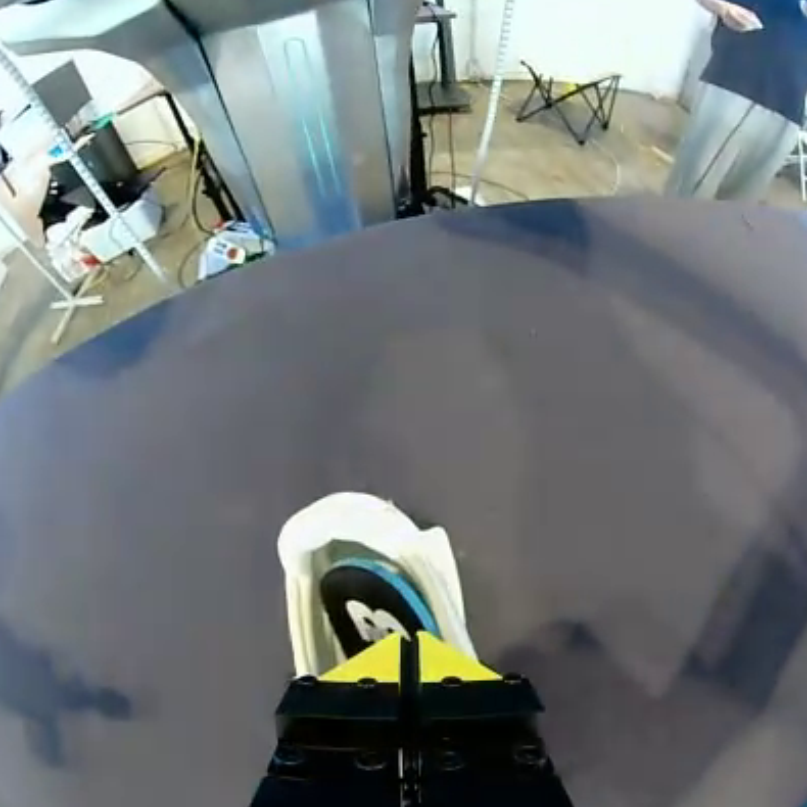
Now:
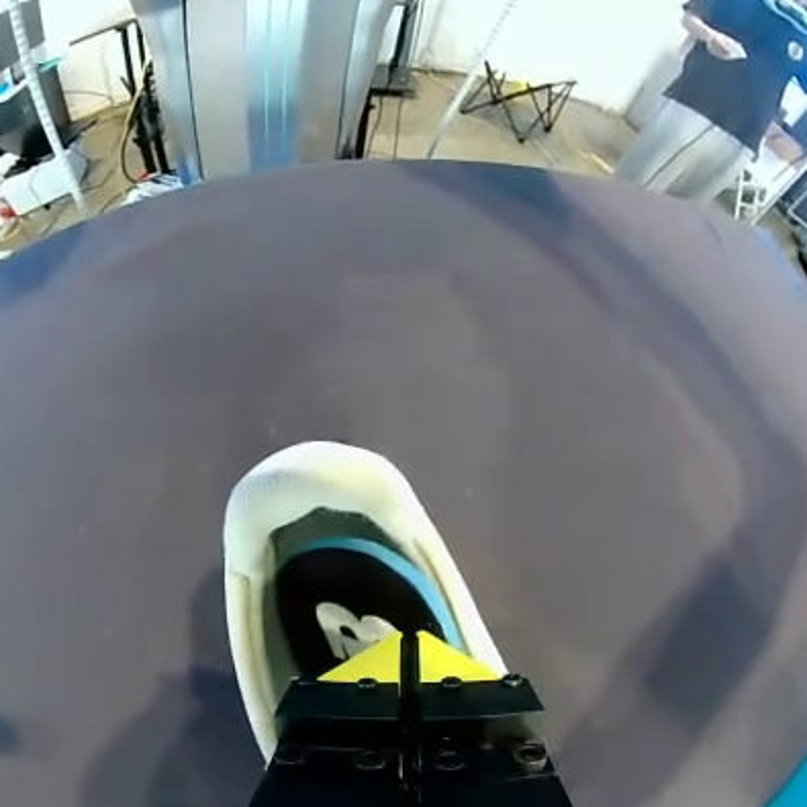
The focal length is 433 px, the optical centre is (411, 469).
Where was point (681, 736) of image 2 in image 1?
[712, 735]
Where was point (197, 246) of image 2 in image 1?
[272, 315]
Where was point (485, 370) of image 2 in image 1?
[523, 405]
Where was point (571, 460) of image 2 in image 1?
[603, 479]
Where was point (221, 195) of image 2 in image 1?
[280, 270]
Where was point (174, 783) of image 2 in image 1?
[262, 750]
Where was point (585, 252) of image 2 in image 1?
[620, 274]
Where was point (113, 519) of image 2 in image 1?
[222, 544]
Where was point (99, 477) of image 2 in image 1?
[209, 511]
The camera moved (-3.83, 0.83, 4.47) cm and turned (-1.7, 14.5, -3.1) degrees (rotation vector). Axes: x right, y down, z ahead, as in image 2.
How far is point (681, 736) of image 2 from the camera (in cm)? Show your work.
Same point in image 1: (712, 735)
Lens distortion: too large to triangulate
Depth ≈ 20.0 cm
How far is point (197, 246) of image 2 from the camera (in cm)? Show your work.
Same point in image 1: (272, 315)
Lens distortion: too large to triangulate
Depth ≈ 24.2 cm
